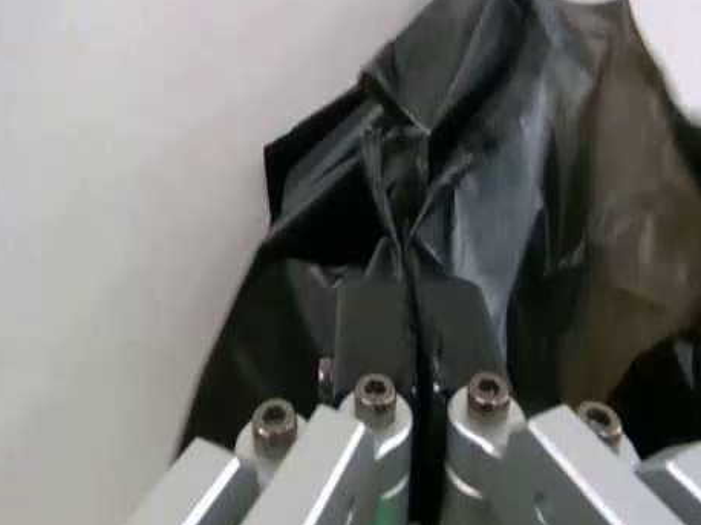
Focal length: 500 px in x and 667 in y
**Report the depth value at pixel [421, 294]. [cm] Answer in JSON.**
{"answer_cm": 10.7}

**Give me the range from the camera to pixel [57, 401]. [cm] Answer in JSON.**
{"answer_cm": 37.0}

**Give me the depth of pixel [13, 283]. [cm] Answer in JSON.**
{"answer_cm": 33.4}

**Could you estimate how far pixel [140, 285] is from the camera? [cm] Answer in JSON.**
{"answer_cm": 36.4}

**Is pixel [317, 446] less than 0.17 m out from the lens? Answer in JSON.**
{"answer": true}

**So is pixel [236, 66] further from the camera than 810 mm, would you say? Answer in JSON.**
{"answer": false}

